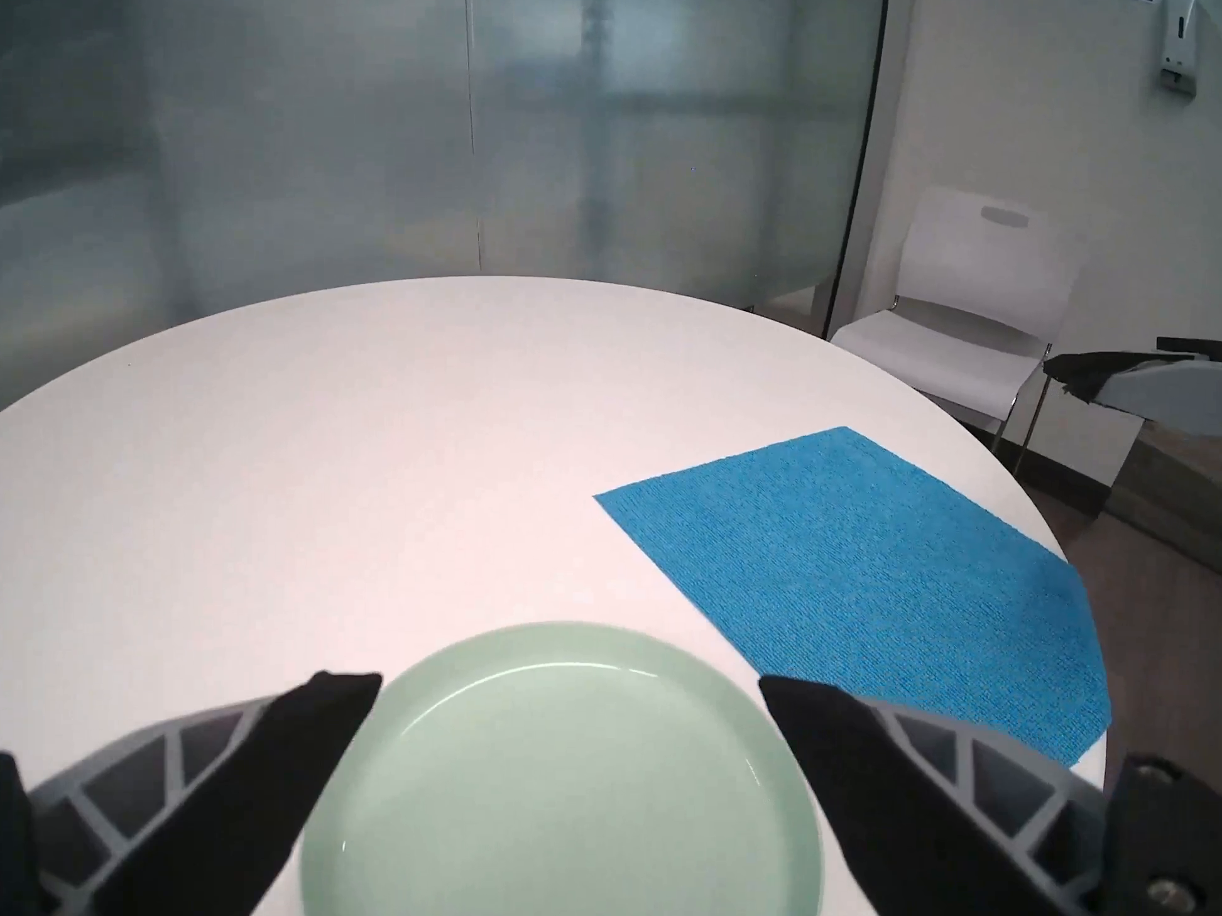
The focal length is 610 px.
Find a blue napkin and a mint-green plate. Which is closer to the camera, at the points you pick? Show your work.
Blue napkin: at (835, 561), depth ≈ 35.0 cm
Mint-green plate: at (561, 847), depth ≈ 22.1 cm
Depths: 22.1 < 35.0
Closer: mint-green plate
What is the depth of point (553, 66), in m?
0.902
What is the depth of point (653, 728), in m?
0.262
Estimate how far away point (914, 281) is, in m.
1.598
